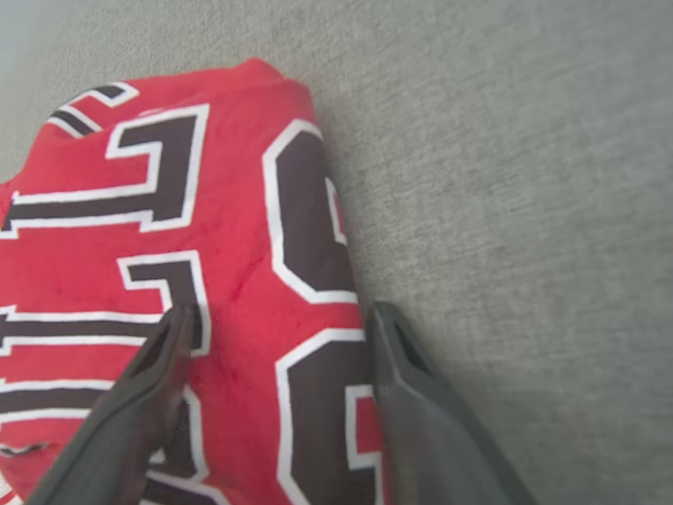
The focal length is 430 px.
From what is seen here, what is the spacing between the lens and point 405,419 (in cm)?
7.9

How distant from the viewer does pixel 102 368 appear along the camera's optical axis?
0.296ft

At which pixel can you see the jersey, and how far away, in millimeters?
(232, 215), 92 millimeters

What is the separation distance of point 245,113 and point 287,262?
3.4 cm

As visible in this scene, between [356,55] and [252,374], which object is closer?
[252,374]

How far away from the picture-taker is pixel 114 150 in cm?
9.7

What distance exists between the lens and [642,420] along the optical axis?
0.072m

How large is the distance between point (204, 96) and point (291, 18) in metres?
0.044

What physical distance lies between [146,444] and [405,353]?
5.2 cm

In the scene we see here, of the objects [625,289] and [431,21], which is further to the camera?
[431,21]

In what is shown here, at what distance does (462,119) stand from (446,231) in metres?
0.022

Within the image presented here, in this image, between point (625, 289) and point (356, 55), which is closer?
point (625, 289)

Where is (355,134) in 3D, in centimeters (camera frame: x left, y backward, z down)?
(-0.4, -10.5, -2.8)

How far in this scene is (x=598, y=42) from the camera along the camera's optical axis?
0.080m

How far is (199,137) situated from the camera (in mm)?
94

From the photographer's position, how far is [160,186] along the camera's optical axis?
9.5 cm

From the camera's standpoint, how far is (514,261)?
0.083 metres

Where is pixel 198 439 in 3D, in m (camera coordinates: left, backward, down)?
(0.029, -0.087, 0.040)
